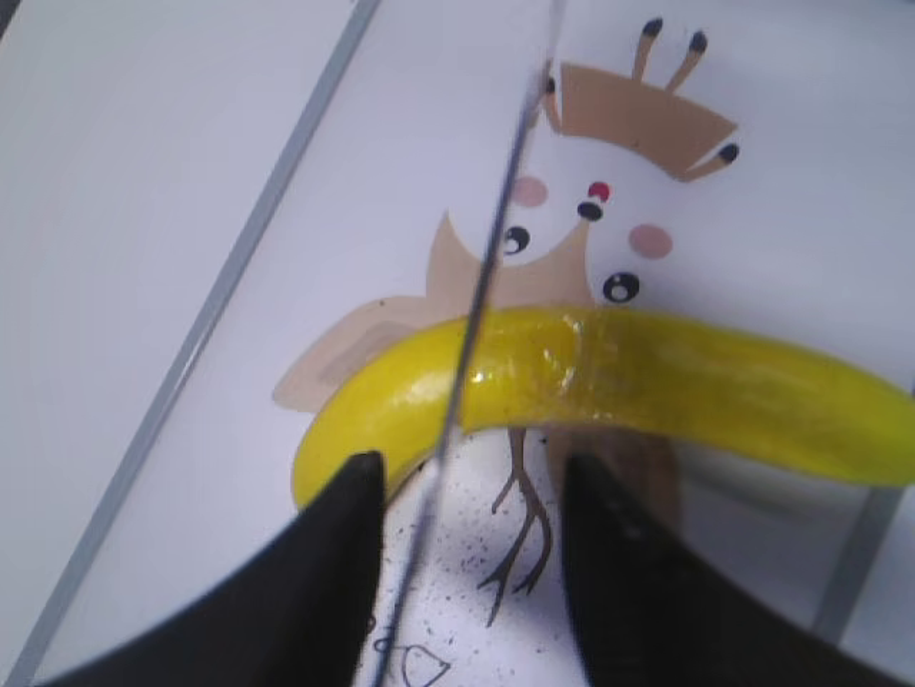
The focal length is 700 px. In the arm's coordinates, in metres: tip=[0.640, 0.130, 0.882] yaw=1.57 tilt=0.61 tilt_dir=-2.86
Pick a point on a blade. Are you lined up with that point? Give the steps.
Blade: at (436, 464)
Spot straight below the gripper: (529, 499)
Error right in the picture ~ -0.029 m
Error up in the picture ~ 0.011 m
Picture right, in the arm's axes = (cos(yaw), sin(yaw)) = (cos(1.57), sin(1.57)) = (0.001, 1.000)
Picture up, in the arm's axes = (-sin(yaw), cos(yaw)) = (-1.000, 0.001)
Move = error right * picture right + error up * picture up = -0.029 * (0.001, 1.000) + 0.011 * (-1.000, 0.001) = (-0.011, -0.029) m
Target = tip + move = (0.640, 0.130) + (-0.011, -0.029) = (0.629, 0.101) m
Length of the move = sqrt((-0.011)**2 + (-0.029)**2) = 0.031 m
Lined up (within 0.02 m)? 0.031 >= 0.02, so no
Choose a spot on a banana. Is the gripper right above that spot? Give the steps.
Banana: at (754, 397)
Spot straight below the gripper: (529, 499)
Error right in the picture ~ 0.060 m
Error up in the picture ~ 0.027 m
Picture right, in the arm's axes = (cos(yaw), sin(yaw)) = (cos(1.57), sin(1.57)) = (0.001, 1.000)
Picture up, in the arm's axes = (-sin(yaw), cos(yaw)) = (-1.000, 0.001)
Move = error right * picture right + error up * picture up = 0.060 * (0.001, 1.000) + 0.027 * (-1.000, 0.001) = (-0.027, 0.060) m
Target = tip + move = (0.640, 0.130) + (-0.027, 0.060) = (0.613, 0.190) m
Length of the move = sqrt((-0.027)**2 + 0.060**2) = 0.066 m
Lined up (within 0.02 m)? 0.066 >= 0.02, so no
